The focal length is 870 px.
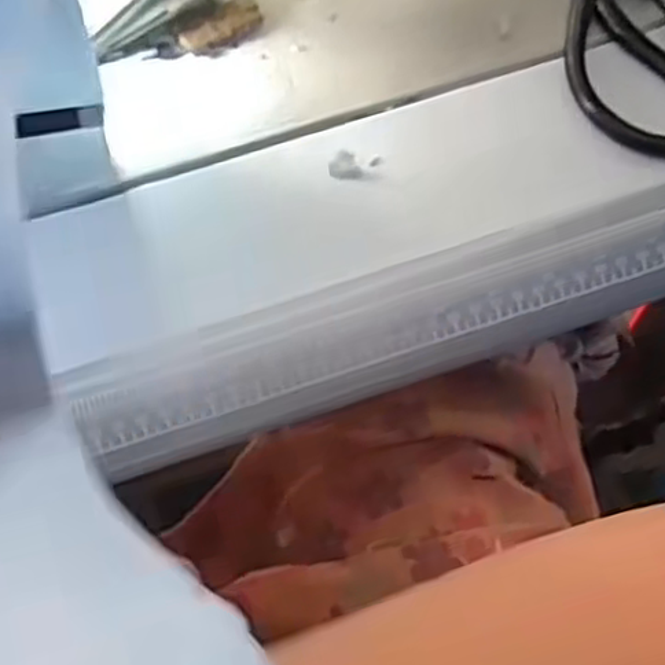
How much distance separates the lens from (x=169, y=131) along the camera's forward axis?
0.412m

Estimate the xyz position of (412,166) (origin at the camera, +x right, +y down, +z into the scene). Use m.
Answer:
(0.036, -0.074, 0.400)

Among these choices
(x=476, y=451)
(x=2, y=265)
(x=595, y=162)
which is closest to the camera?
(x=2, y=265)

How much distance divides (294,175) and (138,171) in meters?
0.072

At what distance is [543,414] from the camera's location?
0.533m

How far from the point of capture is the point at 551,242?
0.386m

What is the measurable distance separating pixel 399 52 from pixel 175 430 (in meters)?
0.211

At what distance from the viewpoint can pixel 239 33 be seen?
1.400ft

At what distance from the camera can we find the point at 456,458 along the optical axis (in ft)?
1.631

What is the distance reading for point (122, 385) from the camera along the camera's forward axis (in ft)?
1.148

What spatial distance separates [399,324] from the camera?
1.238ft

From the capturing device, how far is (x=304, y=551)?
52.7 cm

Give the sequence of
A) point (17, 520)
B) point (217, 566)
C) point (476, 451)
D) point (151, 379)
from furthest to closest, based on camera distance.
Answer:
1. point (217, 566)
2. point (476, 451)
3. point (151, 379)
4. point (17, 520)

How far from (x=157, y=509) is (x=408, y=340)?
66.7 cm

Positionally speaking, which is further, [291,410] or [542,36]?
[542,36]

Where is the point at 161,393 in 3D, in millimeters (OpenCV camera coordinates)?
(-71, 26, 358)

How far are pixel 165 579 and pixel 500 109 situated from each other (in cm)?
29.4

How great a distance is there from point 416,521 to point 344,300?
0.167m

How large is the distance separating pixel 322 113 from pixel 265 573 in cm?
26.0

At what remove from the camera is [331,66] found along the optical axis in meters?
0.423

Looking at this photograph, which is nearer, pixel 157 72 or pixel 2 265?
pixel 2 265

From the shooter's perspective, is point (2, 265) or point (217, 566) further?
point (217, 566)

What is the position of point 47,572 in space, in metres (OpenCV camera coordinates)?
(-0.065, 0.055, 0.195)
